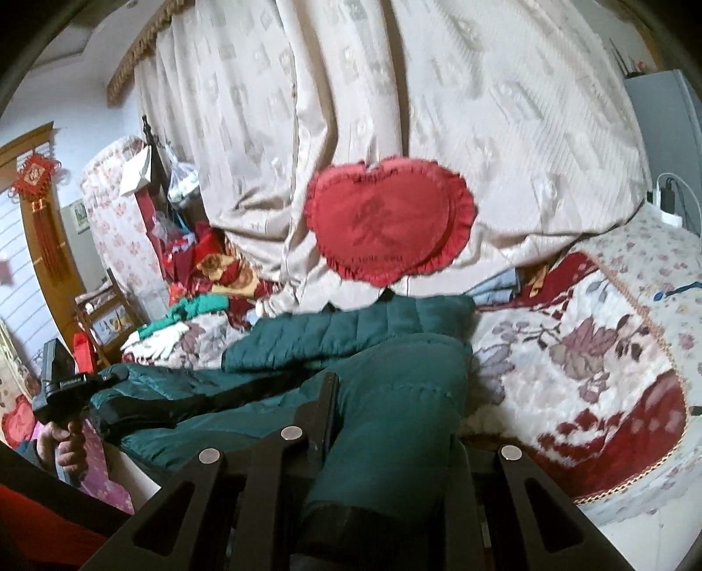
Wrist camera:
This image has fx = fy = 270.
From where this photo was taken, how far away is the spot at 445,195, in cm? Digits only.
59.0

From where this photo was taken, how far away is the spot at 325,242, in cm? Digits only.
73.7

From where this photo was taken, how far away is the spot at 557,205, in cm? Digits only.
47.7

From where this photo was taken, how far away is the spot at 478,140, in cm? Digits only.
58.5

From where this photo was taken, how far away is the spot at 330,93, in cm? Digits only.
74.0

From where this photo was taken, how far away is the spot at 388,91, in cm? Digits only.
60.6

